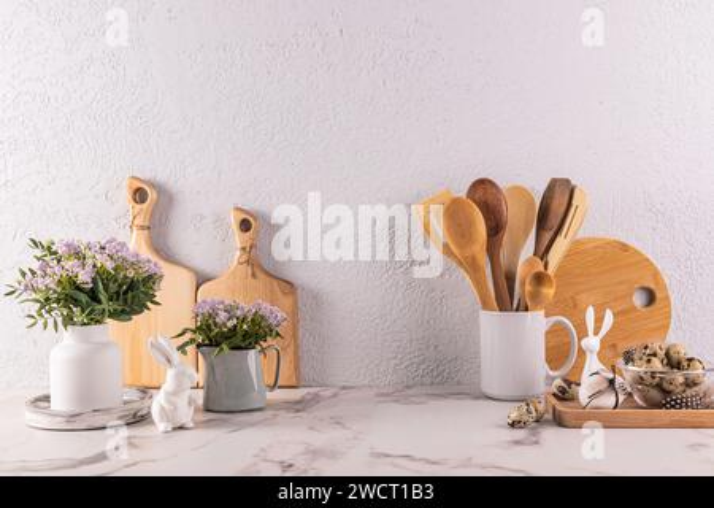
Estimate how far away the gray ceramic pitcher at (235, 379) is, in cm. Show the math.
Edge pixels: (203, 378), (279, 378)
Actual span across the line of sight ≈ 11.1 cm
Apparent span = 279 - 203 = 76 px
Focal length ≈ 810 px
Depth = focal length * actual span / apparent span = 810 * 11.1 / 76 = 118.3 cm
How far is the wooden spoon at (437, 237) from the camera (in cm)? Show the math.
Edge pixels: (447, 189), (444, 256)
Actual span across the line of sight ≈ 10.9 cm
Apparent span = sqrt((447 - 444)^2 + (256 - 189)^2) = 67 px
Depth = focal length * actual span / apparent span = 810 * 10.9 / 67 = 131.8 cm
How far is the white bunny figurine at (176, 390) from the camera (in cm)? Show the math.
Edge pixels: (161, 335), (164, 432)
Actual span across the line of sight ≈ 13.2 cm
Apparent span = sqrt((164 - 161)^2 + (432 - 335)^2) = 97 px
Depth = focal length * actual span / apparent span = 810 * 13.2 / 97 = 110.2 cm
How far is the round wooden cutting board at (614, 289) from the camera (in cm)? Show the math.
Edge pixels: (606, 237), (606, 367)
Actual span across the line of sight ≈ 21.5 cm
Apparent span = 367 - 237 = 130 px
Depth = focal length * actual span / apparent span = 810 * 21.5 / 130 = 134.0 cm
